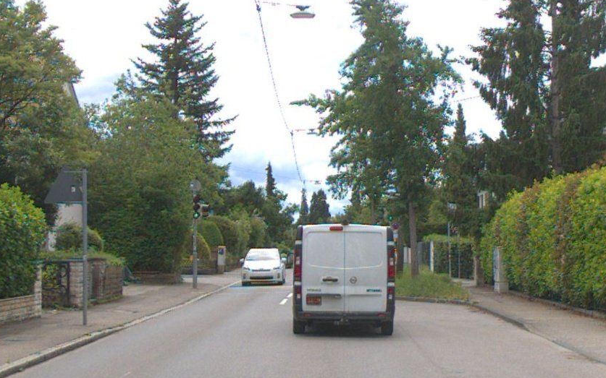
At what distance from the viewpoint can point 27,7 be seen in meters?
35.4

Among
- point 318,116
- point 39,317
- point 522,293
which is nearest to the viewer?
point 39,317

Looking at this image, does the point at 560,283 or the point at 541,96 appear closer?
the point at 560,283

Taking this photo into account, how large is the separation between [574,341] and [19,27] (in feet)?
67.7

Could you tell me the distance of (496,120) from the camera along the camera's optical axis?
45626 mm

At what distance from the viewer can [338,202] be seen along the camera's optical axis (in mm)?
63966

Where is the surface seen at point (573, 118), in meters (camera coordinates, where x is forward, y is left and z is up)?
(40.58, -9.47, 2.36)

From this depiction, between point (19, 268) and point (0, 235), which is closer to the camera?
point (0, 235)

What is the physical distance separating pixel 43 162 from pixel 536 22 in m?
19.5

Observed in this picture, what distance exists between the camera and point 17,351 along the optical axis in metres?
17.5

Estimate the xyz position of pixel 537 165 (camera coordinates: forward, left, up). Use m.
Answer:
(42.23, -8.55, 0.82)

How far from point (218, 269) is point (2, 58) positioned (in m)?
31.2

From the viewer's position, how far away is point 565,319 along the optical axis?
24.7 meters

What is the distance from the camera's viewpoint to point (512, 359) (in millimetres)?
16984

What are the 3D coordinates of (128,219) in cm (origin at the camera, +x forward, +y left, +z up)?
(4706, 693, -117)

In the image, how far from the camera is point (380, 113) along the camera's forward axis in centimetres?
3801

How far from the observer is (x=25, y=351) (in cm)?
1757

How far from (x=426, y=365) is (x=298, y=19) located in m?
11.6

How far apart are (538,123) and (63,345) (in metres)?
25.8

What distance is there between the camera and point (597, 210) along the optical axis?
24.2 m

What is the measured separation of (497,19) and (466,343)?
2786 cm

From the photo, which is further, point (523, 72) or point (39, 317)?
point (523, 72)

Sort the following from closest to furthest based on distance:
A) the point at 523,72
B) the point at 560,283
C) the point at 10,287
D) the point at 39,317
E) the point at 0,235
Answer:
the point at 0,235, the point at 10,287, the point at 39,317, the point at 560,283, the point at 523,72
